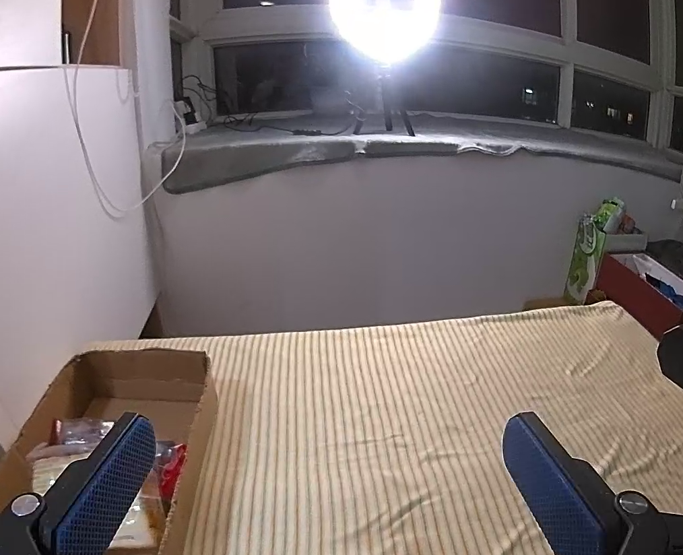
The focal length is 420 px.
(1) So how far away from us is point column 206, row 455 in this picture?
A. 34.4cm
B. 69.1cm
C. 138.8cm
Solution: A
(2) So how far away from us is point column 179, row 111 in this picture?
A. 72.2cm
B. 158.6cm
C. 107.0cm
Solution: C
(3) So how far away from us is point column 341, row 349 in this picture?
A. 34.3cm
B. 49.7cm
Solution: B
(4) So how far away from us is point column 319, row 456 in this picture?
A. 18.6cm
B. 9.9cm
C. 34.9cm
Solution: C
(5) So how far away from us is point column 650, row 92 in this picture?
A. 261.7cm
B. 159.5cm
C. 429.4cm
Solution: B
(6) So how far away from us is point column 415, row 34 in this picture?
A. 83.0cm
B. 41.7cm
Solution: A
